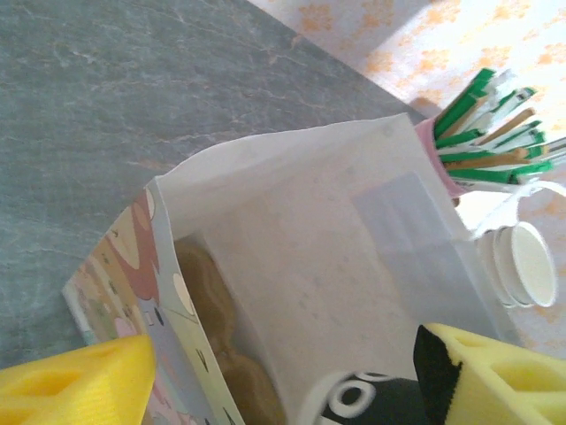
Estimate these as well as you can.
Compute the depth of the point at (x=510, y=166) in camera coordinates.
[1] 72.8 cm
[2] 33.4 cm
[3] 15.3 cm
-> 2
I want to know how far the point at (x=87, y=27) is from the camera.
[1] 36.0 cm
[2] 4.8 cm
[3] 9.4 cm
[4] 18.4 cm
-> 1
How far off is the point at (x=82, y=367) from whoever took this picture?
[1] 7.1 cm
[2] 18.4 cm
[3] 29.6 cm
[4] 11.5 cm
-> 1
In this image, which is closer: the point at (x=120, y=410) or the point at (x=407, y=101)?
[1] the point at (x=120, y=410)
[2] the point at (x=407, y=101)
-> 1
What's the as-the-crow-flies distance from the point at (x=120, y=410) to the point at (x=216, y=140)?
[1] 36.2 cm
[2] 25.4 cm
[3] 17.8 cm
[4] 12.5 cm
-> 1
